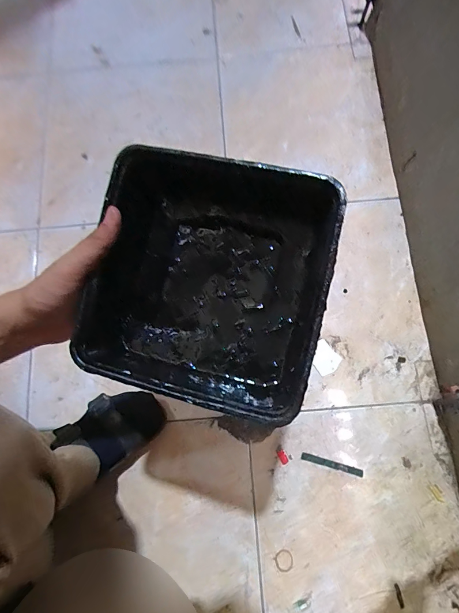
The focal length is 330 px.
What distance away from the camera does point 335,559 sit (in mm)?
546

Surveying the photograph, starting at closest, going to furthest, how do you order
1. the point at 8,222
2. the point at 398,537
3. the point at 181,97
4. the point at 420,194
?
the point at 398,537 → the point at 420,194 → the point at 8,222 → the point at 181,97

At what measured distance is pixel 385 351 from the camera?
61.9cm

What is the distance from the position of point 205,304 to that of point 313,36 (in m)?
0.86

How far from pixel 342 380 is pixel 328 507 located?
8.42 inches

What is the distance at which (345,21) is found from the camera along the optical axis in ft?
2.70

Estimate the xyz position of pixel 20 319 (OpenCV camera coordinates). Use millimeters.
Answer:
(-183, 11, 291)

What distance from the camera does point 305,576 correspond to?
21.39 inches

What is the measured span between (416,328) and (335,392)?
0.20 meters

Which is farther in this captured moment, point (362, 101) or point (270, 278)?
point (362, 101)

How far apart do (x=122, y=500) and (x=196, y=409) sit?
19.8 cm

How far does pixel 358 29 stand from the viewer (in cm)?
81.5

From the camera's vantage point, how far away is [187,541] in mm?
561

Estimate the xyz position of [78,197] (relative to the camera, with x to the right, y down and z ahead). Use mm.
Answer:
(-328, -238, 723)

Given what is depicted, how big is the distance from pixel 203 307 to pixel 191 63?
2.357ft

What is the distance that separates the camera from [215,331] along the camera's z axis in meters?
0.33

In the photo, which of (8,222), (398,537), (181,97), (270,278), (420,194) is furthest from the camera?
(181,97)

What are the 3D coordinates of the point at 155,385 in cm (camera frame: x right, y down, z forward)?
(-6.0, 6.5, 27.2)

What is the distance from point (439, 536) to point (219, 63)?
3.522 feet

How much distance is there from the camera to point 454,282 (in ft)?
1.74

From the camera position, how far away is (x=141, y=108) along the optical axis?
735 millimetres

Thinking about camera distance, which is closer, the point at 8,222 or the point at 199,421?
the point at 199,421
